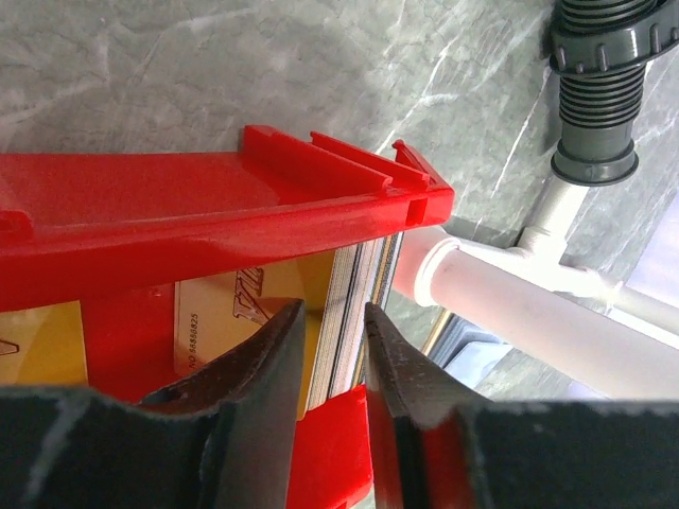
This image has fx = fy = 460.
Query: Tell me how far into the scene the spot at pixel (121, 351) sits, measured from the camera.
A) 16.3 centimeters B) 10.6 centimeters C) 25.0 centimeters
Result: A
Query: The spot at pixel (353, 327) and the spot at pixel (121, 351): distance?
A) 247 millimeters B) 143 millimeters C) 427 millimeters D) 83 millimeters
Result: D
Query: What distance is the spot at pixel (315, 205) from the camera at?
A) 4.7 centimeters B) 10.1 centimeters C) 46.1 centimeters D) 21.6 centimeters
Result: B
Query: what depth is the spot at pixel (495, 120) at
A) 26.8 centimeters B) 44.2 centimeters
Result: A
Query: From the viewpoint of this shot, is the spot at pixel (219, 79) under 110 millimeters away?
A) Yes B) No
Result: B
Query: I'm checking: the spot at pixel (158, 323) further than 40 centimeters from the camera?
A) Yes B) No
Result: B
